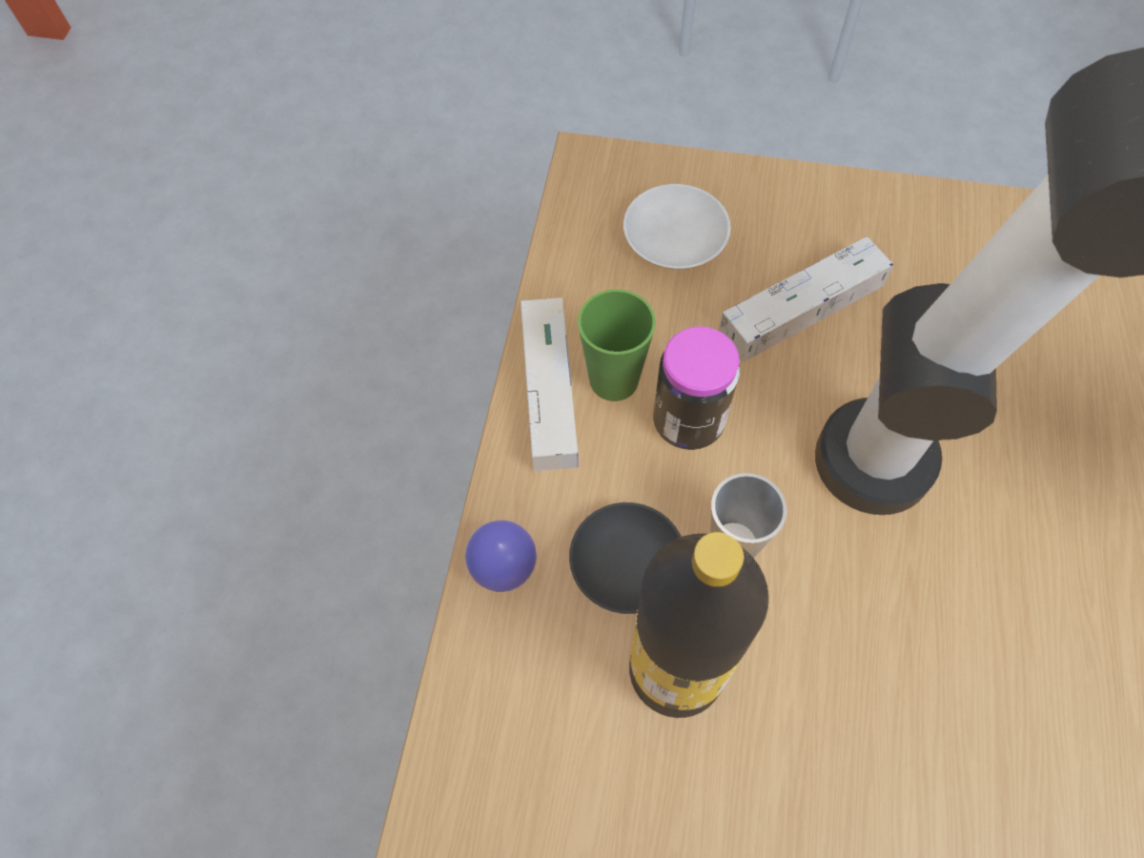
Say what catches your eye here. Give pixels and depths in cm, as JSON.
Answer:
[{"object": "bowl", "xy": [677, 226], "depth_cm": 107.4}, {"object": "bottle", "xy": [695, 622], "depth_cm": 60.2}]

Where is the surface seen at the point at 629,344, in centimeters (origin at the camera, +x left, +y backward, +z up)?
(-6.0, -96.3, 8.8)

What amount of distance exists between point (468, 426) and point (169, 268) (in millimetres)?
805

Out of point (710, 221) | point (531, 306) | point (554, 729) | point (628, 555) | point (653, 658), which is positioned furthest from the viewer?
point (710, 221)

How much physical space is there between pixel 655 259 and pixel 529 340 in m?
0.188

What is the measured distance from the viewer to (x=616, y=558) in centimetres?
89.1

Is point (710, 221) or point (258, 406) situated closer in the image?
point (710, 221)

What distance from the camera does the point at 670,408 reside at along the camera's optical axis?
2.898 ft

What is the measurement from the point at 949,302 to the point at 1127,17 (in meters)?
2.275

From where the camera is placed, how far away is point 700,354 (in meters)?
0.853

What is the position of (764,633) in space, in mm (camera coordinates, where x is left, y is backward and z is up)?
(-179, -859, -190)

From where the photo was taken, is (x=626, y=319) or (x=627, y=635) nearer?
(x=627, y=635)

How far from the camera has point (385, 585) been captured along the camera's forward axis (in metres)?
1.724

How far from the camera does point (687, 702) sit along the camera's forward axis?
0.759 metres

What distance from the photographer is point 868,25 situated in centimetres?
238.8

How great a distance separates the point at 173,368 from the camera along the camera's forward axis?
1.950 meters

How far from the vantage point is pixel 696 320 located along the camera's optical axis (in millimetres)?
1019

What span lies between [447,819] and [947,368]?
1.823 ft
